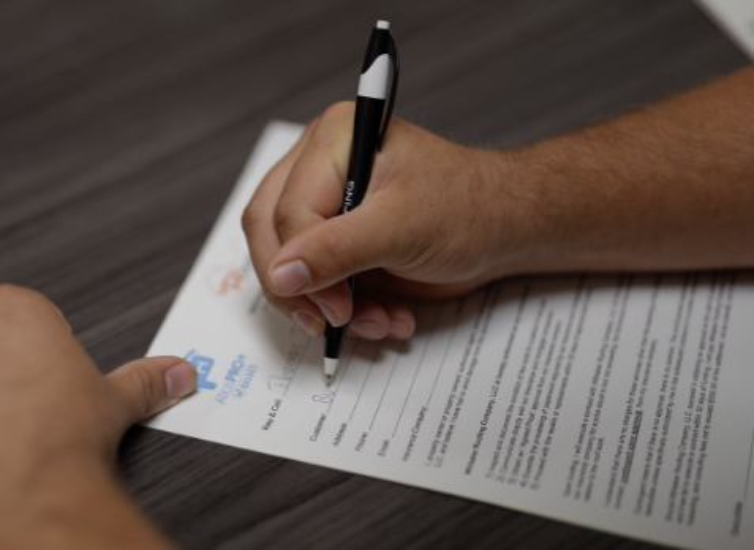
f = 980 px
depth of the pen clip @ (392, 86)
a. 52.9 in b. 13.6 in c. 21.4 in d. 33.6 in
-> b.
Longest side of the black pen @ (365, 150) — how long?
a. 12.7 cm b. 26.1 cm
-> a.
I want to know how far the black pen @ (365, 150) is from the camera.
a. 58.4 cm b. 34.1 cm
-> b.
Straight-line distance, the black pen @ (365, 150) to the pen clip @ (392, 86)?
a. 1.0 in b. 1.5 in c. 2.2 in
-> a.
